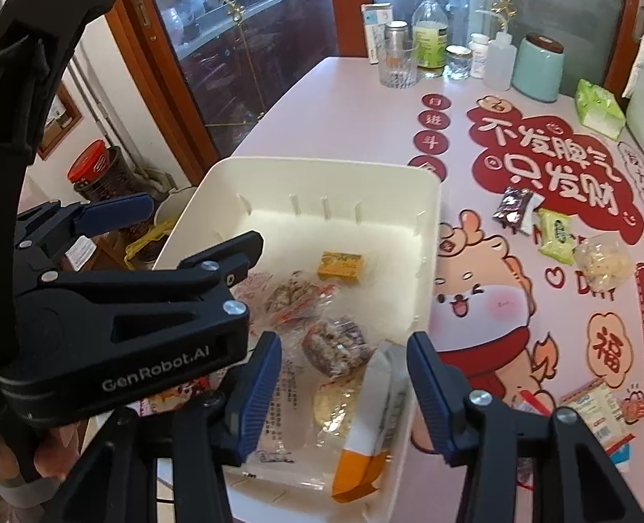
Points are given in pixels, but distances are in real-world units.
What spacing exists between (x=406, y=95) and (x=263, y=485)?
0.61 metres

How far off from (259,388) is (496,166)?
0.43 m

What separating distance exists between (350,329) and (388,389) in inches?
2.19

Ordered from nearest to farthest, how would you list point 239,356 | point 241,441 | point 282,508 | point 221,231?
1. point 241,441
2. point 239,356
3. point 282,508
4. point 221,231

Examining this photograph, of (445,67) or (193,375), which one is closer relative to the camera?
(193,375)

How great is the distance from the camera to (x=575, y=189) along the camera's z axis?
33.1cm

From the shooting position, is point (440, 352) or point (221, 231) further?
point (221, 231)

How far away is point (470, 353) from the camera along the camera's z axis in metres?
0.26

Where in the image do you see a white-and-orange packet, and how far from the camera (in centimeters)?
(368, 435), 18.7 centimeters

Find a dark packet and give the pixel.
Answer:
(514,209)

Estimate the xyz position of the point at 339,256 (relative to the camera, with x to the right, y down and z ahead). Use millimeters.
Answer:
(18, -5, 311)

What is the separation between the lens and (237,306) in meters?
0.09

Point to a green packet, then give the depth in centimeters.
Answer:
(559, 234), 28.2 centimeters

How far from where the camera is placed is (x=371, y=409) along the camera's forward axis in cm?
19.3

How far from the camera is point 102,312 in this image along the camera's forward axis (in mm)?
70

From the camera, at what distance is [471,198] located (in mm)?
349

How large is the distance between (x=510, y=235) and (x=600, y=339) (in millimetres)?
168

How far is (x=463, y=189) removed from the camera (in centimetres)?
35.8

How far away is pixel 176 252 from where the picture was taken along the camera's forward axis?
283 mm

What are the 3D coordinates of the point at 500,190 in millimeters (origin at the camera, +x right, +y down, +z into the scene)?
(234, -95, 349)

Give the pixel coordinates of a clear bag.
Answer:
(602, 259)
